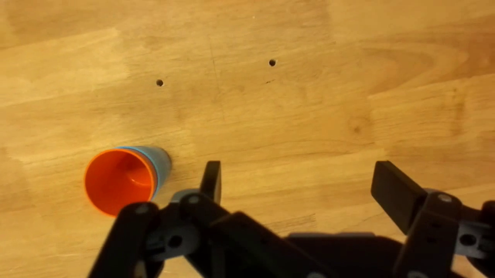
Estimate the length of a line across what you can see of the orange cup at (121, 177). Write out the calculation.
True span ≈ 7.8 cm
Endpoints: (86, 194), (152, 164)
Span in the image = √((152 − 86)² + (194 − 164)²) = 72 px
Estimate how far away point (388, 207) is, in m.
0.146
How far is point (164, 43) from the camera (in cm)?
39.5
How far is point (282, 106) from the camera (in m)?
0.398
